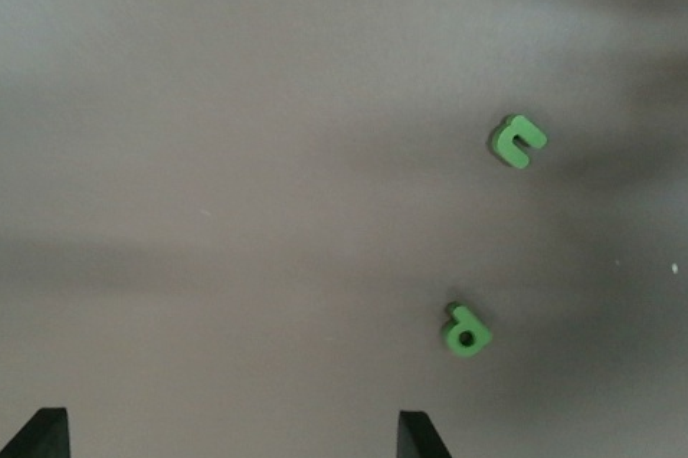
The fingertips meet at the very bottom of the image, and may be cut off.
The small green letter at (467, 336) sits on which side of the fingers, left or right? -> right
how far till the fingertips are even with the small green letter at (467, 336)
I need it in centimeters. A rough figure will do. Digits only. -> 18
